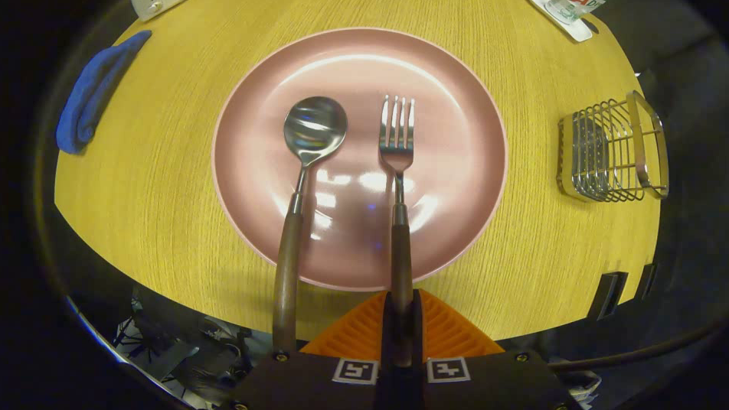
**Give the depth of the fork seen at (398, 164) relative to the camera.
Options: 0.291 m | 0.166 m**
0.166 m

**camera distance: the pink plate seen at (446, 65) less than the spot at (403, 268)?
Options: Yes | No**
No

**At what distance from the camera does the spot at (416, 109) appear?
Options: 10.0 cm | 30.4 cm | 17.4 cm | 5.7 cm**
17.4 cm

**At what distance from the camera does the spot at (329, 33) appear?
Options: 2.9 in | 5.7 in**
5.7 in

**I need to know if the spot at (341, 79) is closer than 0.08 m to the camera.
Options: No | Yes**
No

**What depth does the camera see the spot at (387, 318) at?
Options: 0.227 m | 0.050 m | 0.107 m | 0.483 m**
0.107 m

